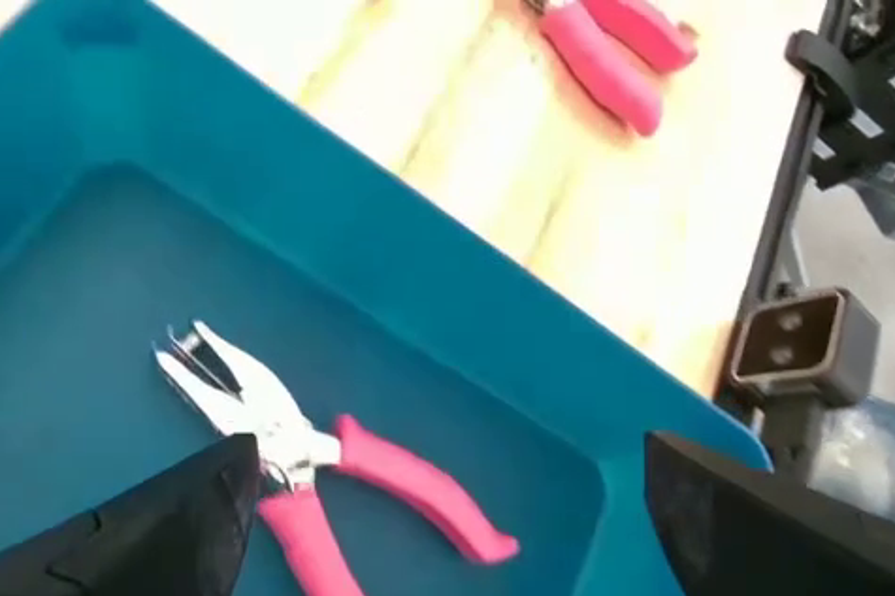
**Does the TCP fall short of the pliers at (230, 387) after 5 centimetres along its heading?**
Yes.

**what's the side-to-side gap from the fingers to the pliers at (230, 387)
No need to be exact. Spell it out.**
Left by six centimetres.

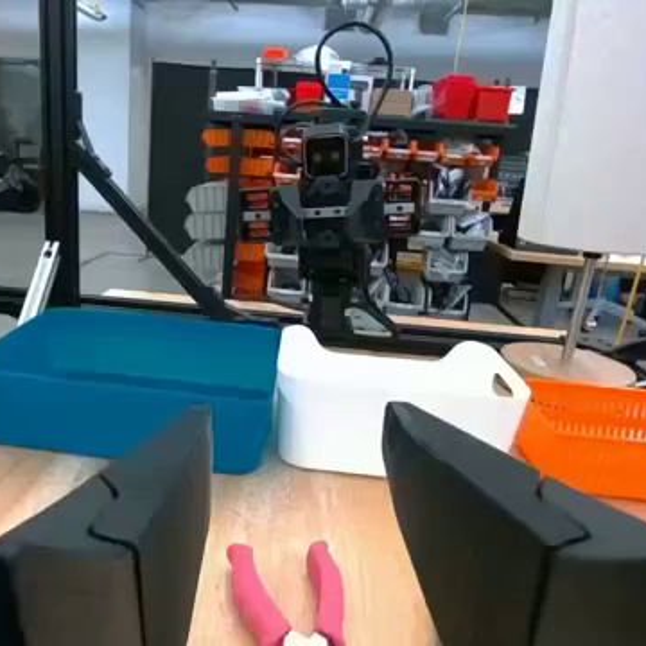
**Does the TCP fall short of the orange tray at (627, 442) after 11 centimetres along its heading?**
Yes.

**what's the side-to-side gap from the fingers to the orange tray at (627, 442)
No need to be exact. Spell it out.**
Right by twenty-seven centimetres.

